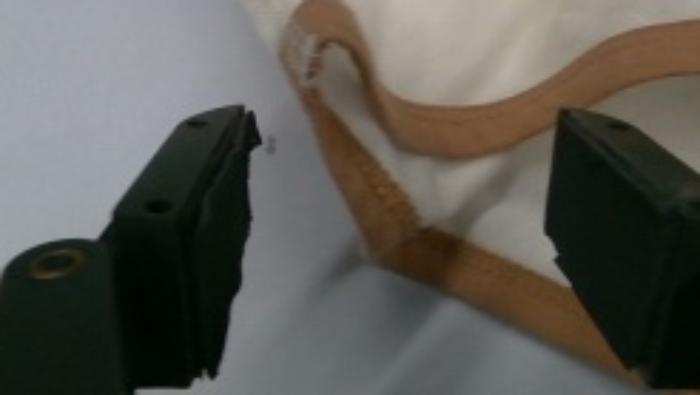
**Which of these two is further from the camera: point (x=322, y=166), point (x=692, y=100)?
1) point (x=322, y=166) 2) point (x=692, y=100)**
1

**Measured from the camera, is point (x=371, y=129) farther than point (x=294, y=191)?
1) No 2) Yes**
1

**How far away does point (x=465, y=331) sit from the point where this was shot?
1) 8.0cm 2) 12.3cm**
2

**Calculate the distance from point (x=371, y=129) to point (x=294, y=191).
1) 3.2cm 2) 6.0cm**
1

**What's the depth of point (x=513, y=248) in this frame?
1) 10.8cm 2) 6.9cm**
1

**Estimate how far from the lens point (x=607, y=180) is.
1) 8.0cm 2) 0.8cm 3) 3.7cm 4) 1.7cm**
1

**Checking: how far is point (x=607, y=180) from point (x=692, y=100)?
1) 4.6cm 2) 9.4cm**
1

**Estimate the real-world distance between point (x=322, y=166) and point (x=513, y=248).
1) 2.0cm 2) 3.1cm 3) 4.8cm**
3

